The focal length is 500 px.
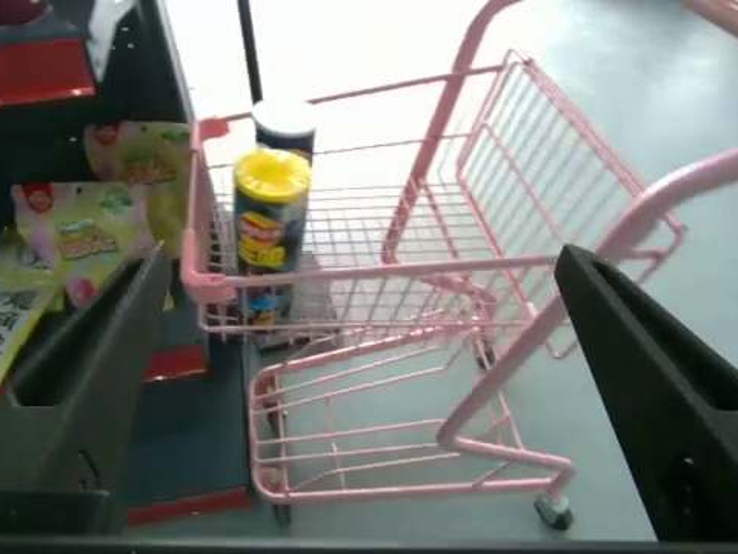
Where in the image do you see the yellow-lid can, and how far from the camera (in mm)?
(271, 216), 437 mm

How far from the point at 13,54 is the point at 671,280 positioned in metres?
1.661

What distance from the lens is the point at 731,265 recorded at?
1611mm

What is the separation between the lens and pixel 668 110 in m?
2.260

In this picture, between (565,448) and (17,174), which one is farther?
(565,448)

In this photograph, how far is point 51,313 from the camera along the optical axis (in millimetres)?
691

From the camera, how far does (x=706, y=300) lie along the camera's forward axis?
1.514 m

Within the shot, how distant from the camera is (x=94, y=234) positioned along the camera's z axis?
60.0 centimetres

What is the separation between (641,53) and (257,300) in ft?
8.976

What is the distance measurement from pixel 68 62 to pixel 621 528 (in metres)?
1.239

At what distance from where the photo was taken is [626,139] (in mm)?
2100

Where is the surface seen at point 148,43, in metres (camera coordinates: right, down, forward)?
(-0.295, -0.312, 0.655)

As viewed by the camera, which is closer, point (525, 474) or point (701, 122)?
point (525, 474)

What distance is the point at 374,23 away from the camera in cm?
270.4

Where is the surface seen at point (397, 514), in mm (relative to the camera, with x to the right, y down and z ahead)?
(58, 495, 1064)

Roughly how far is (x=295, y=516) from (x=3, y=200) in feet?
2.625

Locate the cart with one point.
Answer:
(202, 277)

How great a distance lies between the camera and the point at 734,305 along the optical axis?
1.508m

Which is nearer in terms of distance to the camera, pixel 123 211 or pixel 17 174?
pixel 123 211
